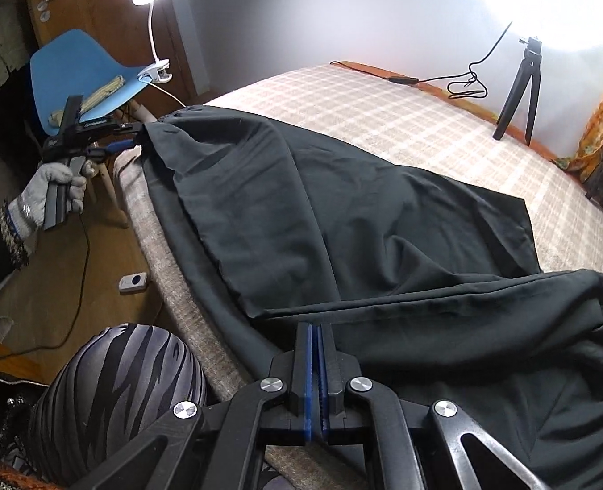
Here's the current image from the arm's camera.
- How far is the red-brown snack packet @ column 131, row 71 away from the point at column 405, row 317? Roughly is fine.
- I can't find the red-brown snack packet in this picture.
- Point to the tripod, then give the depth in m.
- column 519, row 96, 0.29 m
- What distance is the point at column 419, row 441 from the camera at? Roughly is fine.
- 0.06 m.
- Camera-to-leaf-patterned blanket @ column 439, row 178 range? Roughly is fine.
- There isn't a leaf-patterned blanket in this view.
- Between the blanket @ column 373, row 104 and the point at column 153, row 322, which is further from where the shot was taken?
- The point at column 153, row 322.
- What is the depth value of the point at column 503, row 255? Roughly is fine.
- 0.21 m.
